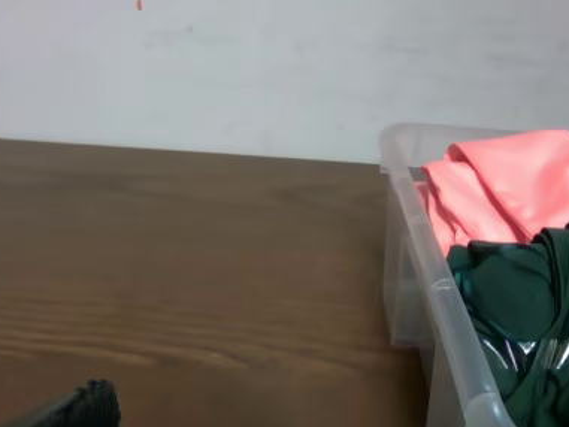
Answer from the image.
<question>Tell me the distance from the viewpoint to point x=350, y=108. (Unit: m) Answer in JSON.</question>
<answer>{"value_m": 0.592}</answer>
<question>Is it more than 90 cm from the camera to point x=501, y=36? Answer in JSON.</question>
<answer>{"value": false}</answer>
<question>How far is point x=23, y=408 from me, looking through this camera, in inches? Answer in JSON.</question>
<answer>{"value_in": 11.5}</answer>
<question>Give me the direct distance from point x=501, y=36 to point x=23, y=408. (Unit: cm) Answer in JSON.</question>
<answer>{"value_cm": 56.4}</answer>
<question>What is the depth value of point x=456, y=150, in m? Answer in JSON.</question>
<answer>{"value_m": 0.314}</answer>
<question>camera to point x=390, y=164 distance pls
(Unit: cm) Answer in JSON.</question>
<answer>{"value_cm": 28.5}</answer>
